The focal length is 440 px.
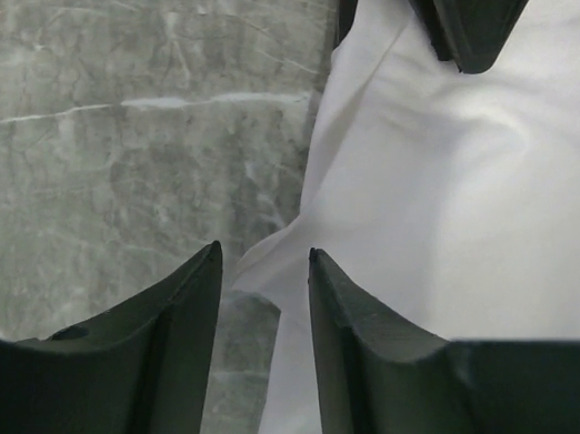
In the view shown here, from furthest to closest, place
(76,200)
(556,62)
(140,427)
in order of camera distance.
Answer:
(76,200), (556,62), (140,427)

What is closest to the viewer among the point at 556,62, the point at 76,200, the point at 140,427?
the point at 140,427

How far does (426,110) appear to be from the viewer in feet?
0.603

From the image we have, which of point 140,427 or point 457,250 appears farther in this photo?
point 457,250

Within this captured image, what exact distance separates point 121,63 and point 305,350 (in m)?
0.155

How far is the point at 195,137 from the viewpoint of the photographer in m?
0.196

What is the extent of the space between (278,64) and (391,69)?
0.162ft

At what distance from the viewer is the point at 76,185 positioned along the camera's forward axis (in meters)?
0.201

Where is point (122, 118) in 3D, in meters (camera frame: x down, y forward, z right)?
(-0.046, 0.200, -0.078)

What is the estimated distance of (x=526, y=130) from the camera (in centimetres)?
18.0

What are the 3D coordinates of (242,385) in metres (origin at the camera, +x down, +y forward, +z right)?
(0.074, 0.191, -0.021)

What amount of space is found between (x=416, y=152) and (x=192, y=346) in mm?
124

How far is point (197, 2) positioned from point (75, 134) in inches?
3.32

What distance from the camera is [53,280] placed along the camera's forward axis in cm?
20.2

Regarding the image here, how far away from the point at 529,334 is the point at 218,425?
0.450 feet

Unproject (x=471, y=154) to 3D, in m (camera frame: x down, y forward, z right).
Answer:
(-0.026, 0.182, 0.076)

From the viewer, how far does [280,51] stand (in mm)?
192

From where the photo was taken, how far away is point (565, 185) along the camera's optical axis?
17.8 cm

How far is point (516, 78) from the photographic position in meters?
0.180

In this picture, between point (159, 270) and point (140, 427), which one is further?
point (159, 270)

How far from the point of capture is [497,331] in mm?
180

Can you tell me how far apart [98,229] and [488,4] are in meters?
0.182
